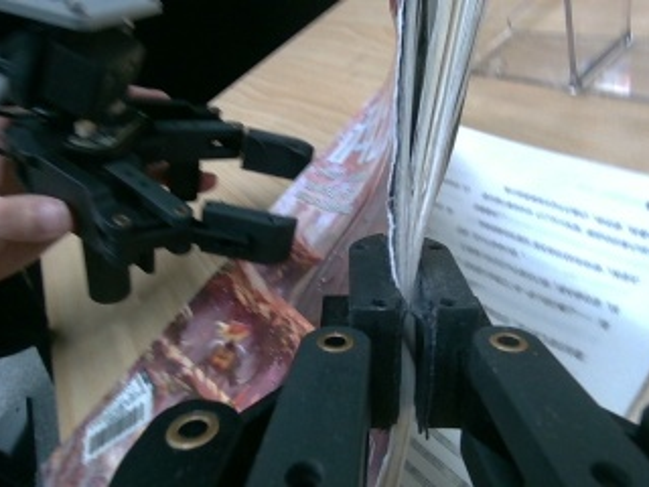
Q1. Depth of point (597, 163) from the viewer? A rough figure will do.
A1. ~19 centimeters.

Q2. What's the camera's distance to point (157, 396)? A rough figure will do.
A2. ~20 centimeters.

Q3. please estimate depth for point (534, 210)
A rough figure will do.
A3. ~18 centimeters.

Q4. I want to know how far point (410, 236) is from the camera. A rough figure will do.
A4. ~9 centimeters.

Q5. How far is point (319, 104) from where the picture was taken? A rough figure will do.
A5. ~35 centimeters.

